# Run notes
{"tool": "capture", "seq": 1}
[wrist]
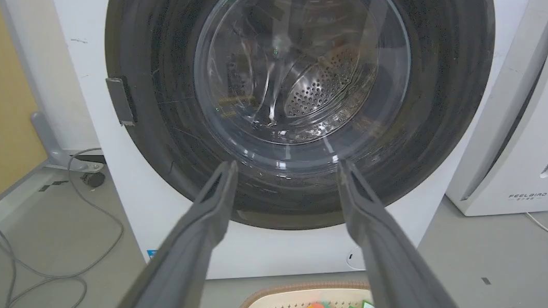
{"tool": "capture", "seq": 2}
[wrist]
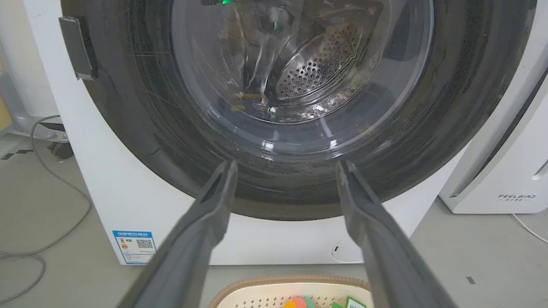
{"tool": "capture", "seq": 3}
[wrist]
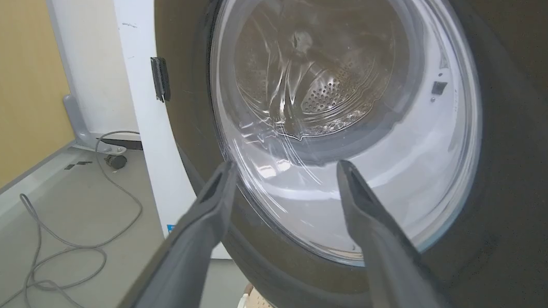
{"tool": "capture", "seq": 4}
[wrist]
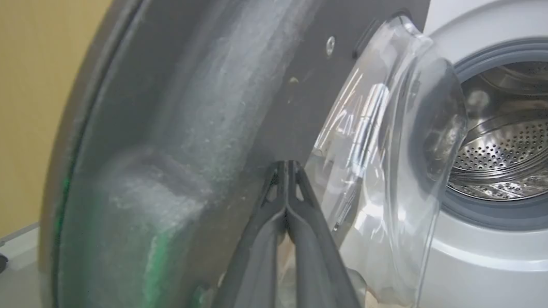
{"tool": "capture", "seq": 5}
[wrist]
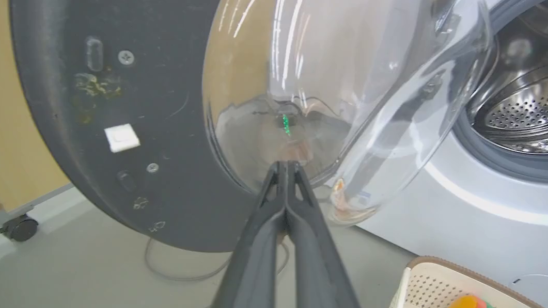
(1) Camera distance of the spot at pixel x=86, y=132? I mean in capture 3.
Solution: About 1.007 m.
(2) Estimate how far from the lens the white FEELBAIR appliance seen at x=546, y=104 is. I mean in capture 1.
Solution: About 0.538 m.
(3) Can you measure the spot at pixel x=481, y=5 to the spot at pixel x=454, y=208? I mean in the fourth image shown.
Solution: About 0.360 m.
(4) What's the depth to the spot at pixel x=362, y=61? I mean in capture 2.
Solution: About 0.353 m.
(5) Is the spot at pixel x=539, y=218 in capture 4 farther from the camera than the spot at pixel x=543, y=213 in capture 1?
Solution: Nope.
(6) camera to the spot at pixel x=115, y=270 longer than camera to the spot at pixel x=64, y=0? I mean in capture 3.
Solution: Nope.
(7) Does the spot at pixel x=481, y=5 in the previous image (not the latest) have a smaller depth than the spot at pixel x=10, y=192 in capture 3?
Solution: Yep.
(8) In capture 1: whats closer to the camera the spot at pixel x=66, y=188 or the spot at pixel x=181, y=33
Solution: The spot at pixel x=181, y=33.
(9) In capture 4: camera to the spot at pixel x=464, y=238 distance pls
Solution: About 0.481 m.
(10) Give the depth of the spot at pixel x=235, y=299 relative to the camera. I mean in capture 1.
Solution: About 0.570 m.
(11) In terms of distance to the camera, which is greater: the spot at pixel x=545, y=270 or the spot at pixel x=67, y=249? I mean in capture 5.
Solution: The spot at pixel x=67, y=249.
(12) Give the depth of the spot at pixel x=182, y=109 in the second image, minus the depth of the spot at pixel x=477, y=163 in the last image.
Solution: -0.116 m.
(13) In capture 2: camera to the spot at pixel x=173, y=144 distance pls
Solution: About 0.339 m.
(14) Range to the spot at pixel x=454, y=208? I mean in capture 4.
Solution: About 0.470 m.
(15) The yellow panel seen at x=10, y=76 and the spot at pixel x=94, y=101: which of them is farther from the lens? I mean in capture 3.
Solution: The spot at pixel x=94, y=101.
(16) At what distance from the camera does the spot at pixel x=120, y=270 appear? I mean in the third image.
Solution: About 0.629 m.
